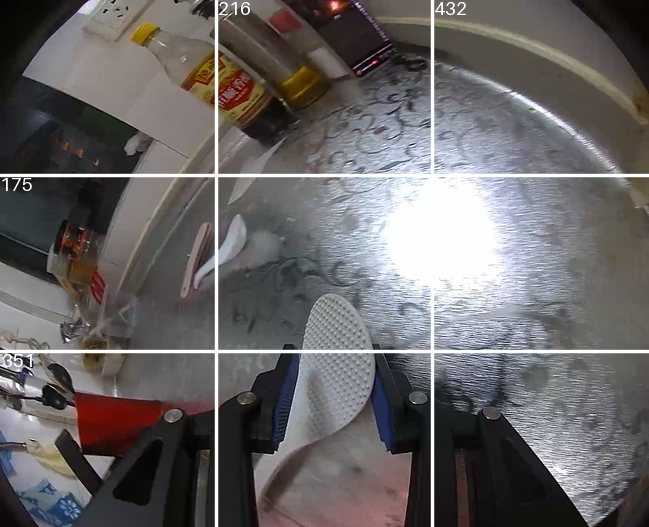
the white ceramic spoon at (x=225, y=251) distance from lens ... 247mm.
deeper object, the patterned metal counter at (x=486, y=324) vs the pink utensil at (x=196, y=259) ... The pink utensil.
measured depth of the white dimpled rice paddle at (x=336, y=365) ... 123mm.
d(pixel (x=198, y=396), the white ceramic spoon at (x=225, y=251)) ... 159mm.
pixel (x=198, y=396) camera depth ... 222mm.
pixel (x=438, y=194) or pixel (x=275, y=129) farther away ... Pixel (x=275, y=129).
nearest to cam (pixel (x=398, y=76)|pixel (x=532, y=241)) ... Pixel (x=532, y=241).
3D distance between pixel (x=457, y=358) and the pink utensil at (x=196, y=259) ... 297mm.
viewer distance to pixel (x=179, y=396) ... 248mm.
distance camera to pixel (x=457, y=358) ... 109mm.
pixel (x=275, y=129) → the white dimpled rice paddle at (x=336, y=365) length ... 309mm.
